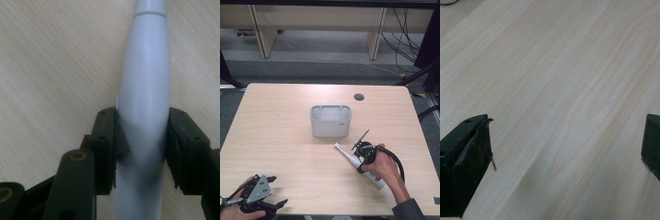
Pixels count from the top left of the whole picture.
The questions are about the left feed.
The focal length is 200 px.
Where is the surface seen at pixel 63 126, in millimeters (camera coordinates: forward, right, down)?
(120, -27, 10)

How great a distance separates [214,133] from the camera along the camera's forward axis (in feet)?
0.366

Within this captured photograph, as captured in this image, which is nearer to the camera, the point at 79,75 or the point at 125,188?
the point at 125,188

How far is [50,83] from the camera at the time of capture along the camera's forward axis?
0.388 ft

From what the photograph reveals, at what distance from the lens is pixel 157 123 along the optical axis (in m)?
0.086

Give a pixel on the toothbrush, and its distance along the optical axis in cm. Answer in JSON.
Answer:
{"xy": [143, 77], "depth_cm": 8.5}

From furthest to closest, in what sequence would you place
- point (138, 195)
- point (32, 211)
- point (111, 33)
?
point (111, 33), point (138, 195), point (32, 211)

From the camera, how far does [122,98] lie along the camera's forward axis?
0.294ft

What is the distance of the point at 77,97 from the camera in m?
0.118

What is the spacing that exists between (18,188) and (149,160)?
0.051m

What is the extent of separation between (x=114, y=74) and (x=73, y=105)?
30mm

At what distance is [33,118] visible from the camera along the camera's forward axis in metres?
0.121

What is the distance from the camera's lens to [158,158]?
0.087 m

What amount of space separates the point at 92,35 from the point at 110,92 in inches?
1.34

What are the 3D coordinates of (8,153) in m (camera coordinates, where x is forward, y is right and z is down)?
(0.125, -0.062, 0.027)

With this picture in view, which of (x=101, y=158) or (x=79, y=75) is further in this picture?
(x=79, y=75)

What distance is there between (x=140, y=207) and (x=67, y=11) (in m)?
0.109

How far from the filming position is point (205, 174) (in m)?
0.070
